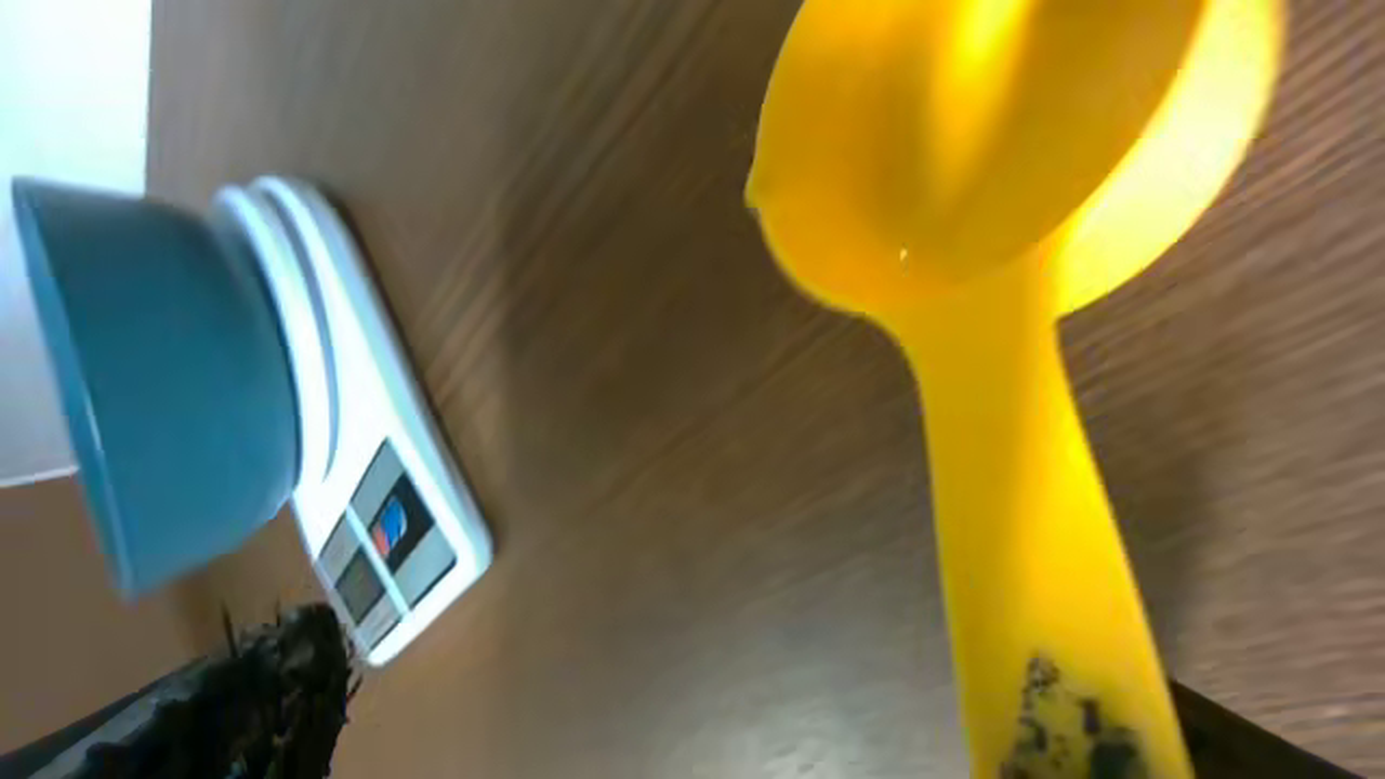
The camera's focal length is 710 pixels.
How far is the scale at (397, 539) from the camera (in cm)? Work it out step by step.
Real span ≈ 20.7 cm
Opposite edges: (234, 186), (432, 619)
Span in the image = sqrt((432 - 234)^2 + (619 - 186)^2) = 476 px
Depth = focal length * real span / span in the image = 710 * 20.7 / 476 = 30.9 cm
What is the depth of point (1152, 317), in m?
0.109
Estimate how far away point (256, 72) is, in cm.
37.8
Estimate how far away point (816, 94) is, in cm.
12.7
